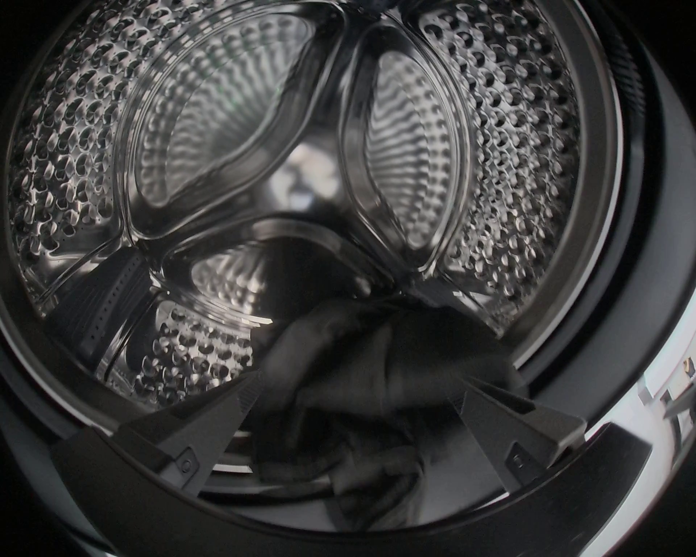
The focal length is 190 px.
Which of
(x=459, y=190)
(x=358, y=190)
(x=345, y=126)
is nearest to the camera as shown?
(x=345, y=126)

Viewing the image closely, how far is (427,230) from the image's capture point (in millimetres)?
307

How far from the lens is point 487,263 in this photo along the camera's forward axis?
240mm

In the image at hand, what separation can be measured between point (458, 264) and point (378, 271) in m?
0.139

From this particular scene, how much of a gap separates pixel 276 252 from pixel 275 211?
55mm

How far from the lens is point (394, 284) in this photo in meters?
0.329

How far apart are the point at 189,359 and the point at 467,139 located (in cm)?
49.5

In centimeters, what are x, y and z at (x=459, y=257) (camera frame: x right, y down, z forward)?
(18.8, -3.4, 28.8)

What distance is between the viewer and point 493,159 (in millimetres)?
192

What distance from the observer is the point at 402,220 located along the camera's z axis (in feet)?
0.887

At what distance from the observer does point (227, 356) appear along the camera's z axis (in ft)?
0.770

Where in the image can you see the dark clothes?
(377,348)

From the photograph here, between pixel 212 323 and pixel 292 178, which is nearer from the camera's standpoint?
pixel 292 178

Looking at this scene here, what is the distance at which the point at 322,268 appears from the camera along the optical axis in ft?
0.883

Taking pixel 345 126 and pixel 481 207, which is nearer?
pixel 345 126

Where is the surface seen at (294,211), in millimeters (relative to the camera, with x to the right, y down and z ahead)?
(-62, -77, 208)

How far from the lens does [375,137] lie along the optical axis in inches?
7.36

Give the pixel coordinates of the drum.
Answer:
(507,145)

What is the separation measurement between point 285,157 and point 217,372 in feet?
0.909
